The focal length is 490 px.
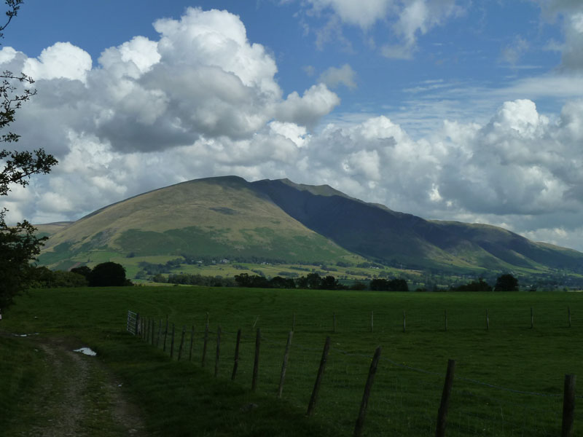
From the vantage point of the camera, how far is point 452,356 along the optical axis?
39344 millimetres

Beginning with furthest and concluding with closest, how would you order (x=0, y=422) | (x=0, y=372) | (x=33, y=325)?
(x=33, y=325), (x=0, y=372), (x=0, y=422)

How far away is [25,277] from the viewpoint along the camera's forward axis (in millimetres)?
38375

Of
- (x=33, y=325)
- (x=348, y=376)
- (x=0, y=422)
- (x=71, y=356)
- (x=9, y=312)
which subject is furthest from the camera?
(x=9, y=312)

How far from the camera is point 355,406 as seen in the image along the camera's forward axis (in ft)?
65.6

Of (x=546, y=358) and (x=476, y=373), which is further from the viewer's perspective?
(x=546, y=358)

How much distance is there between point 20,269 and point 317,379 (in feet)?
102

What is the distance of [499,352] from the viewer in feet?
139

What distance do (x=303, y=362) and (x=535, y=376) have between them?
49.6 feet

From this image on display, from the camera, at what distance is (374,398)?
22859mm

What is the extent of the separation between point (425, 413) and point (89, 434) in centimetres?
1258

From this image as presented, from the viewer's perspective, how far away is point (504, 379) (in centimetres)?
2906

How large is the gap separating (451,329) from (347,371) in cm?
3513

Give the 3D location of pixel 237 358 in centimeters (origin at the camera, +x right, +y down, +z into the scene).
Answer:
(-257, 665, 2314)

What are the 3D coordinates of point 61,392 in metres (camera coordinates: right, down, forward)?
(-10.99, 8.34, 23.34)

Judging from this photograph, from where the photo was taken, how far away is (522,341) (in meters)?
49.2

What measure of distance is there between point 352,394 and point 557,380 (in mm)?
13656

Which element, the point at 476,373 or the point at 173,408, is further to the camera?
the point at 476,373

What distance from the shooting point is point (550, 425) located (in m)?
18.4

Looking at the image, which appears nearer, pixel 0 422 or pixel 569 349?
pixel 0 422

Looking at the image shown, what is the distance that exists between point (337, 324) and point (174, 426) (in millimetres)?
54054

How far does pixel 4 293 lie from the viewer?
38.6 metres

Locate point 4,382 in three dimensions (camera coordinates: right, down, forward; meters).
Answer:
(-13.13, 7.52, 22.36)
